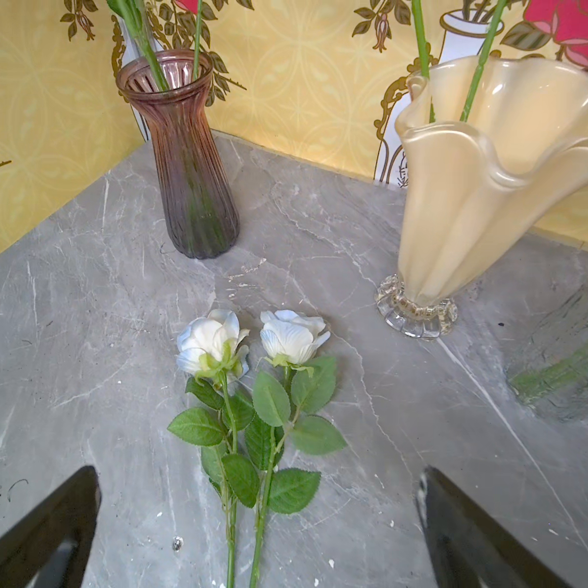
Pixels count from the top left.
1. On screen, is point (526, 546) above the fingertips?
No
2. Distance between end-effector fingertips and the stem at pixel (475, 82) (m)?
0.314 meters
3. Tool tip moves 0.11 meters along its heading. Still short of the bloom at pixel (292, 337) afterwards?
Yes
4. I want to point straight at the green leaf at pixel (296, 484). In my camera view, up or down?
Down
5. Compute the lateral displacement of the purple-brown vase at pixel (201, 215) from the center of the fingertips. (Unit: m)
0.068 meters left
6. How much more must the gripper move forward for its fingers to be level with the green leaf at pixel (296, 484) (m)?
0.137 meters
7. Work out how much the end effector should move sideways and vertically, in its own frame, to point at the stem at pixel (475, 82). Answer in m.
0.171 meters right, then 0.112 meters up
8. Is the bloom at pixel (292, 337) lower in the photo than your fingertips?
No
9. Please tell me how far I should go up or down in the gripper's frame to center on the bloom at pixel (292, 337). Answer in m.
0.092 meters down
